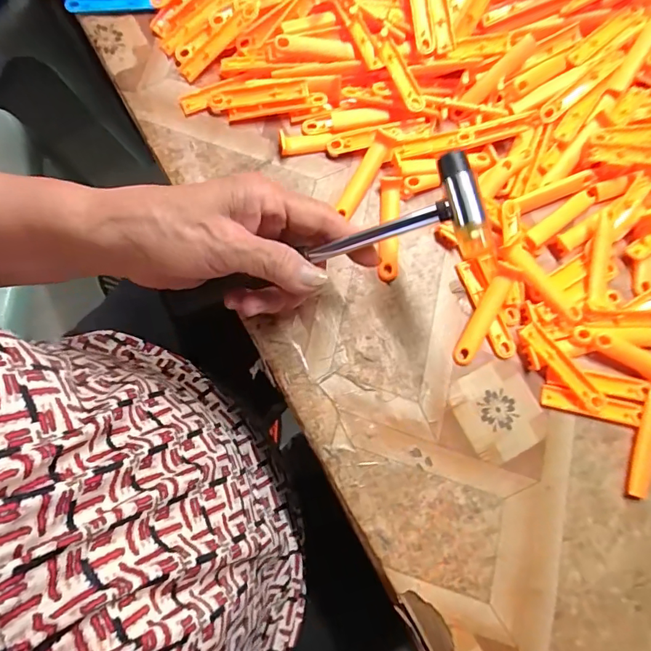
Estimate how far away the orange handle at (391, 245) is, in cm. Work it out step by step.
Endpoints: (390, 179), (388, 283)
Real size ≈ 7.7 cm
Apparent size = √((390 - 388)² + (283 - 179)²) = 104 px
Focal length ≈ 450 px
Depth = focal length × real size / apparent size = 450 × 7.7 / 104 = 33.3 cm
